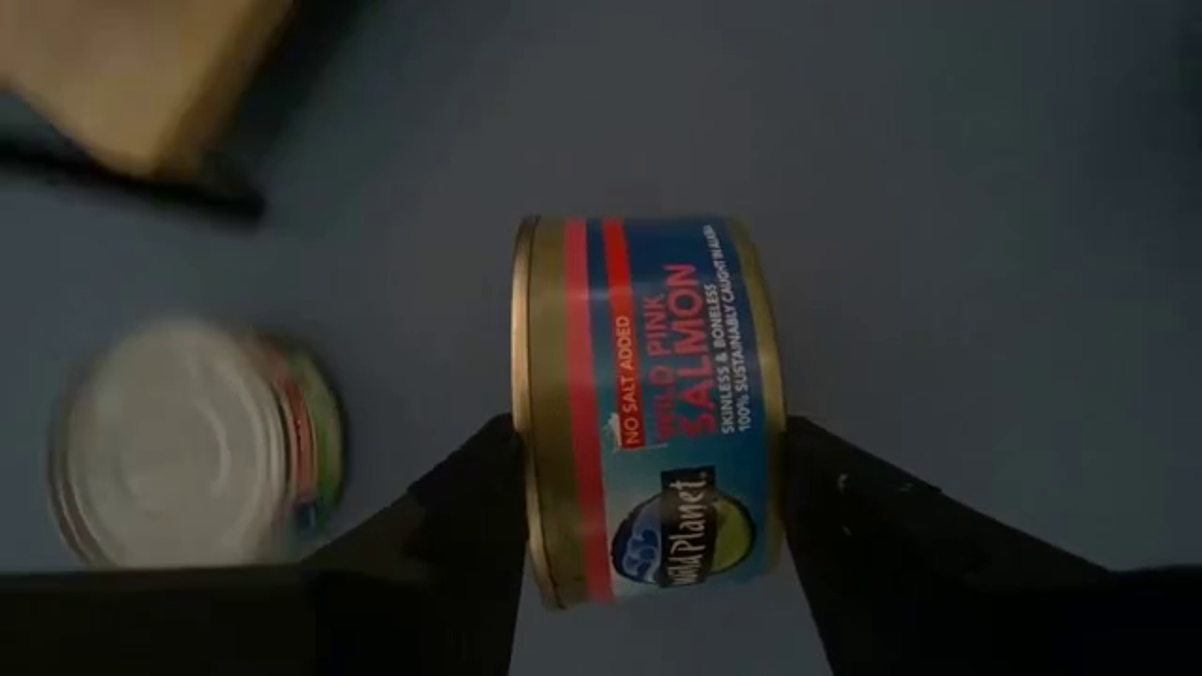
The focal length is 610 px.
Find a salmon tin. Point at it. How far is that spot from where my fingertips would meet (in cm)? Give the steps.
Where the fingertips would meet: at (661, 450), depth: about 11.0 cm
Salmon tin: at (648, 432), depth: about 9.8 cm
Forward = object depth - fingertip depth = 9.8 - 11.0 = -1.2 cm
Right of the fingertips: about -0.3 cm
Down from the fingertips: about -0.5 cm
Total distance = sqrt(forward^2 + right^2 + down^2) = sqrt((-1.2)^2 + (-0.3)^2 + (-0.5)^2) = 1.3 cm
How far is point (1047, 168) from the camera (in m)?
0.17
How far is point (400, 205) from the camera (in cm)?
20.6
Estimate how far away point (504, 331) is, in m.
0.20
